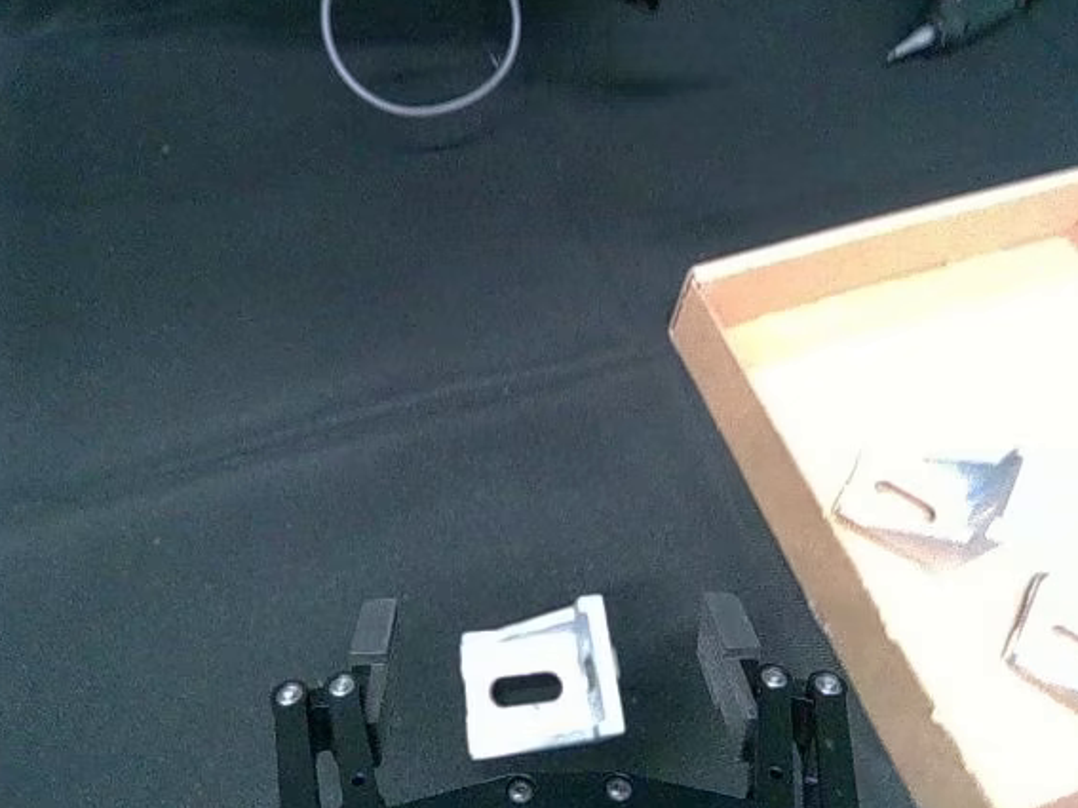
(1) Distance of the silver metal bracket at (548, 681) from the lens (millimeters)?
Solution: About 230 millimeters
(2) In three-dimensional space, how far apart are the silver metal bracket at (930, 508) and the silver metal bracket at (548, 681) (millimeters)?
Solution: About 146 millimeters
